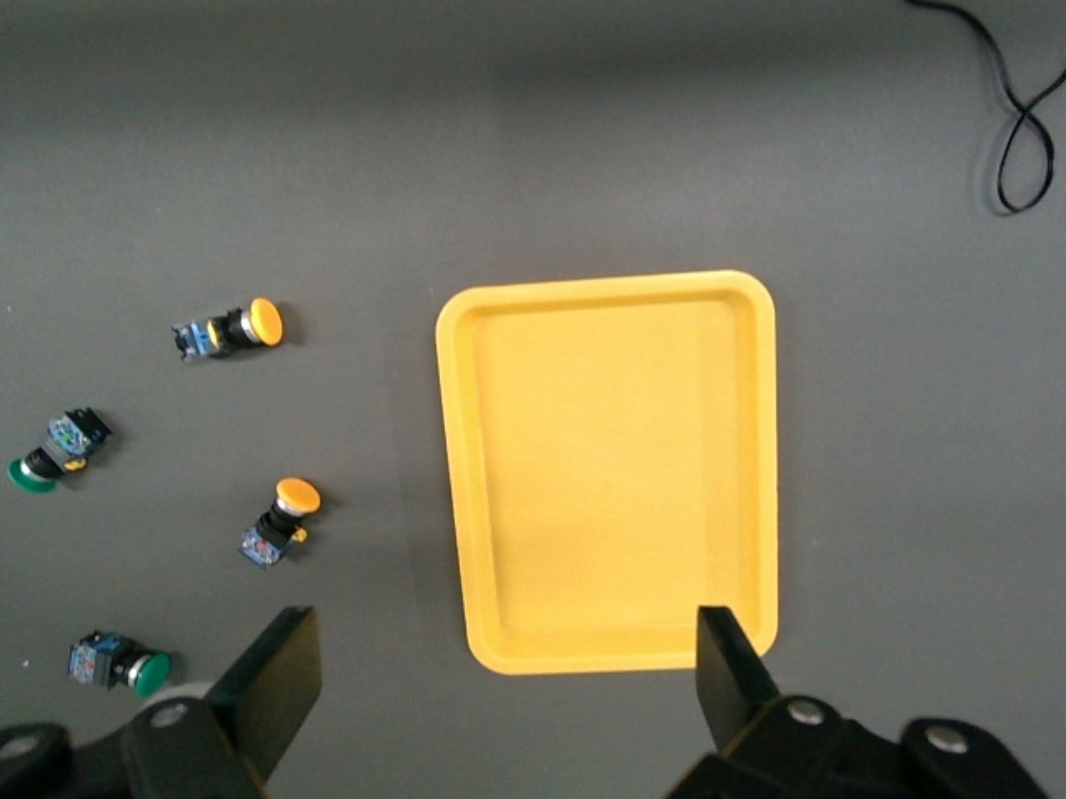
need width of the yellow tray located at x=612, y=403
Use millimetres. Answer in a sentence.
I'd say 264 millimetres.
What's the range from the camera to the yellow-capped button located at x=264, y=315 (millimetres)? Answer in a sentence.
The yellow-capped button located at x=264, y=315 sits about 528 millimetres away.
